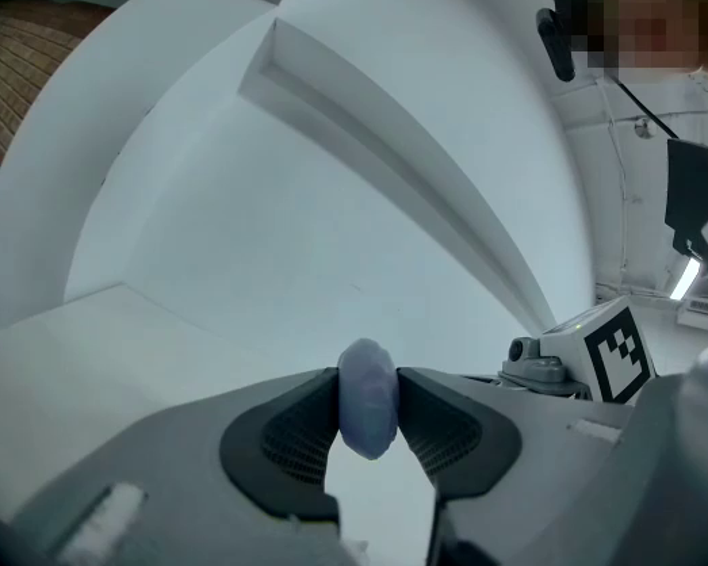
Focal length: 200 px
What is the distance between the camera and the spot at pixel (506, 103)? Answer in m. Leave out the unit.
0.544
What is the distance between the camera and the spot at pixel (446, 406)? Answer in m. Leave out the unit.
0.070
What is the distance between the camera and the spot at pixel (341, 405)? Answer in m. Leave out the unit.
0.097
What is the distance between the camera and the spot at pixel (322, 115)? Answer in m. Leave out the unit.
0.473
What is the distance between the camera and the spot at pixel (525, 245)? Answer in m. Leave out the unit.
0.700
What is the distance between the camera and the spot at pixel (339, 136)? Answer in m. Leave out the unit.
0.502
